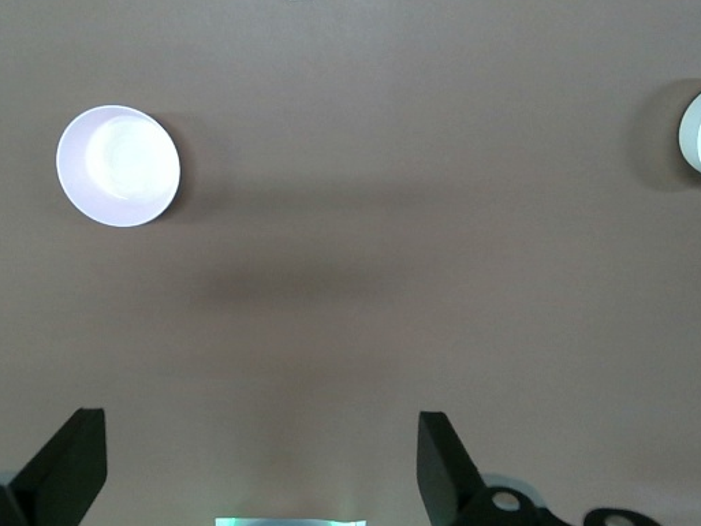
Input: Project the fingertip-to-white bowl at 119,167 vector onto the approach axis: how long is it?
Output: 400 mm
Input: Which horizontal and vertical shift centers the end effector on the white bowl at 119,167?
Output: 178 mm left, then 83 mm up
